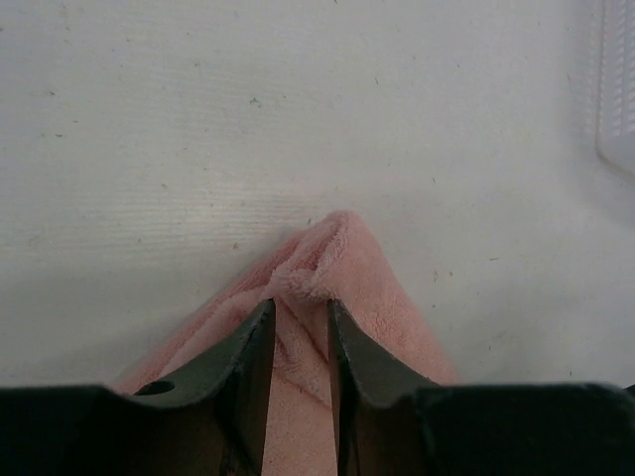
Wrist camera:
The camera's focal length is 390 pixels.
gripper lateral delta to the pink towel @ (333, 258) (meters; count right as positive) = 0.013
the pink towel forward distance from tips along the gripper's axis (meters) = 0.033
